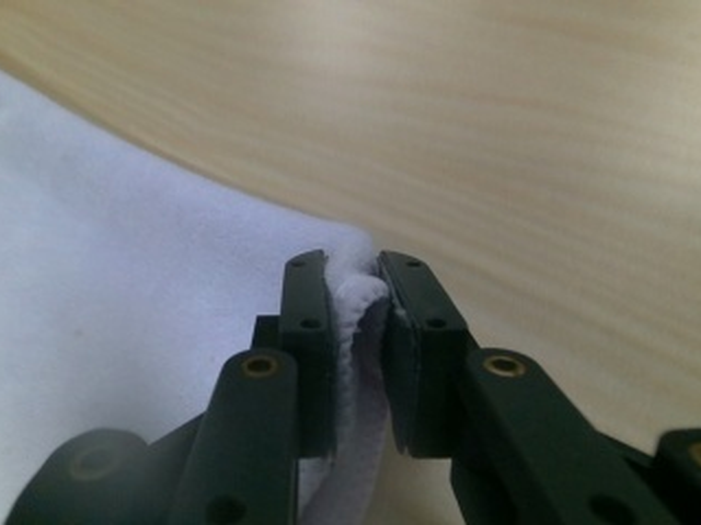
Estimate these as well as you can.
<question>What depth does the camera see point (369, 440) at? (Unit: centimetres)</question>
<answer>9.5 centimetres</answer>
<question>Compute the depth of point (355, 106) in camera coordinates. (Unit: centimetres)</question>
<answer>18.2 centimetres</answer>
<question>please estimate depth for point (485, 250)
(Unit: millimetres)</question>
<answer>147 millimetres</answer>
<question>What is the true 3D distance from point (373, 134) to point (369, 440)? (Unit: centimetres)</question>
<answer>11.4 centimetres</answer>
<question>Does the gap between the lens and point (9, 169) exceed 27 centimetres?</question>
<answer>no</answer>
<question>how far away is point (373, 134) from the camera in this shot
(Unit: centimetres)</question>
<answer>17.4 centimetres</answer>
